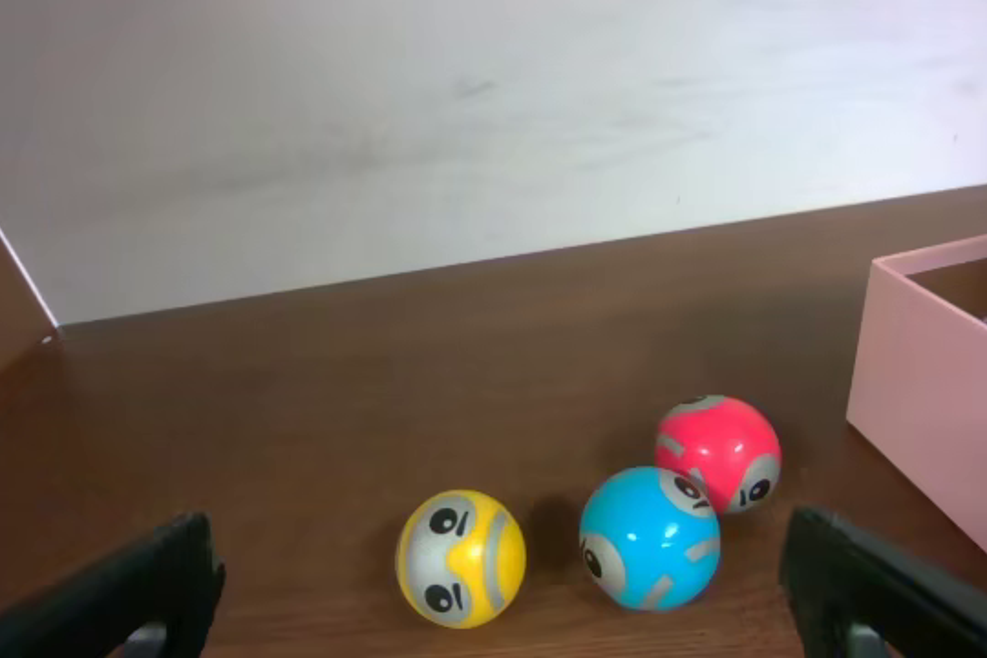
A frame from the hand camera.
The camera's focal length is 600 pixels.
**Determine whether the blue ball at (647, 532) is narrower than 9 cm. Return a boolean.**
True

